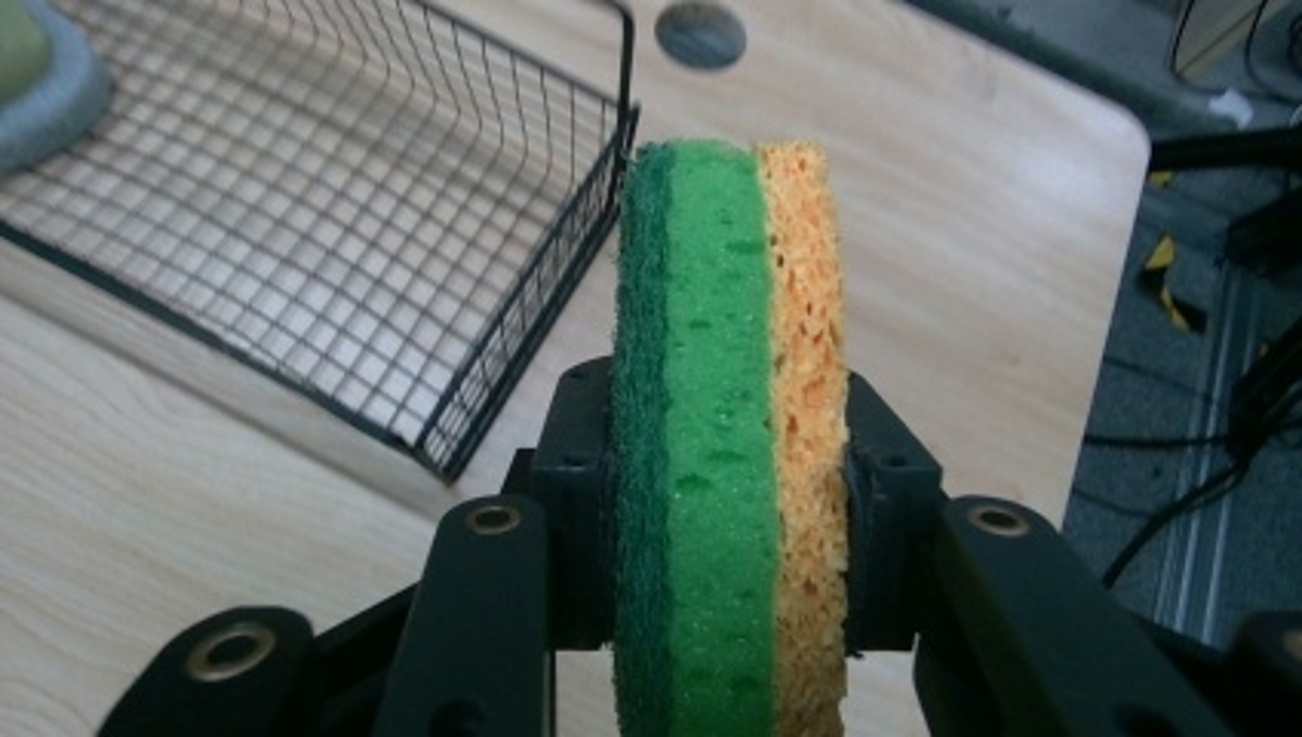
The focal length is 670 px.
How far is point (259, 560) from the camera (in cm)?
24.5
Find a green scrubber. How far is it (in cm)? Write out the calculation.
Pixel: (692, 360)
Endpoints: (616, 438), (772, 436)
Span in the image = sqrt((772 - 616)^2 + (438 - 436)^2) = 156 px
Physical span: about 1.9 cm
Depth = focal length * physical span / span in the image = 670 * 1.9 / 156 = 8.2 cm
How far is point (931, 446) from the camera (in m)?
0.292
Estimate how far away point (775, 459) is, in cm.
7.4
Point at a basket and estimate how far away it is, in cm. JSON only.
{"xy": [333, 191], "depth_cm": 29.4}
